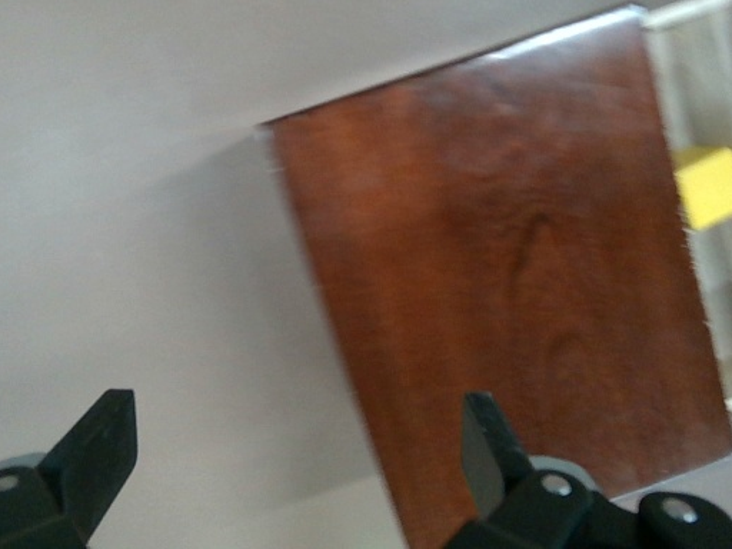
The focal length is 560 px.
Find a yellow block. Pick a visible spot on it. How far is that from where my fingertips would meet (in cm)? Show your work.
Where the fingertips would meet: pixel (298, 421), depth ≈ 16.4 cm
Yellow block: pixel (708, 170), depth ≈ 42.9 cm
Ahead = object depth − fingertip depth = 42.9 − 16.4 = 26.5 cm
Right of the fingertips ≈ 30.3 cm
Down from the fingertips ≈ -9.4 cm
Total distance = √(ahead² + right² + down²) = √(26.5² + 30.3² + (-9.4)²) = 41.3 cm
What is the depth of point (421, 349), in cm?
38.2
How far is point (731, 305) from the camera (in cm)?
52.1
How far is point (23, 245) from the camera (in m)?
0.567
